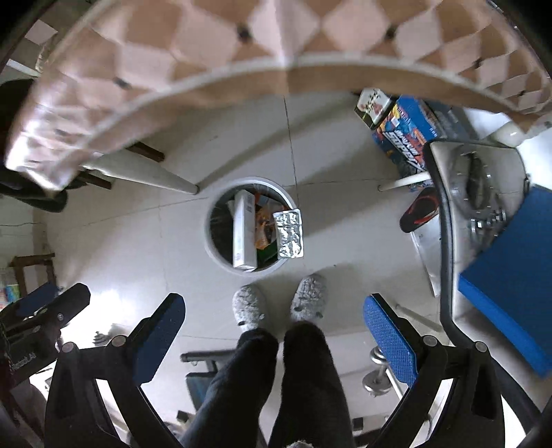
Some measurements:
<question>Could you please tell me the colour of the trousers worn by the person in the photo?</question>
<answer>Black</answer>
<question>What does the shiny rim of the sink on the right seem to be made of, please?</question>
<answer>It seems to be made of metal, probably stainless steel.</answer>
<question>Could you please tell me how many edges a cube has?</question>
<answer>Twelve edges</answer>
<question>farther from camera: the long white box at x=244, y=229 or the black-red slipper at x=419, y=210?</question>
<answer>The black-red slipper.</answer>
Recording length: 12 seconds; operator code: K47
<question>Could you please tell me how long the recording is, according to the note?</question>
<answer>The recording is 12 seconds long.</answer>
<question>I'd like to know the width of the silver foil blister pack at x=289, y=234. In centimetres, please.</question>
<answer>Around 6.3 cm.</answer>
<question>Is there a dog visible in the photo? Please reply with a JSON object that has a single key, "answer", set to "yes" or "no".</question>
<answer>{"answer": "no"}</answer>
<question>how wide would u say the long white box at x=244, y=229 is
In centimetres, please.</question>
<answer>Around 5.6 cm.</answer>
